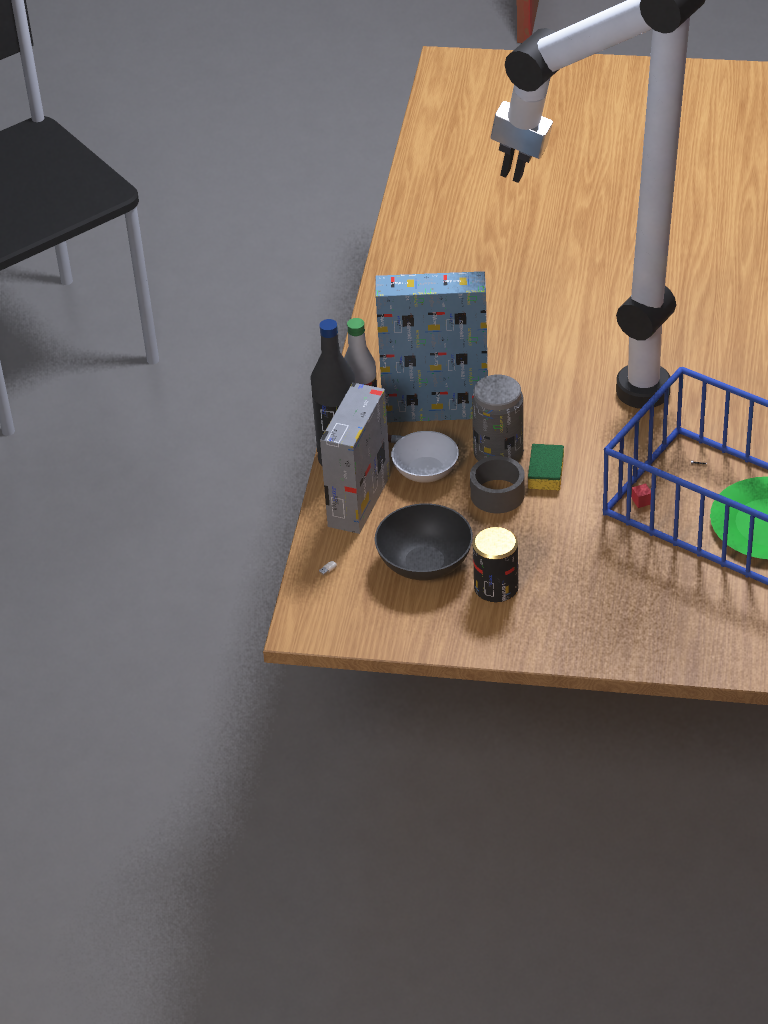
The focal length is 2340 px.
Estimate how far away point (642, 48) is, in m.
6.167
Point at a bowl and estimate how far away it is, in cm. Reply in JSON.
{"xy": [423, 541], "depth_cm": 398.3}
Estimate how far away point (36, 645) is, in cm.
469.9
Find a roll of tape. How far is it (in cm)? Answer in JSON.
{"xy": [497, 496], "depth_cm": 400.5}
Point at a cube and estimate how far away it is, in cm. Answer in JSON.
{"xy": [641, 495], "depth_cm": 401.0}
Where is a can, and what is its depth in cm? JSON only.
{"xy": [495, 564], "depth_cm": 381.1}
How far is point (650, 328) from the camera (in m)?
4.074
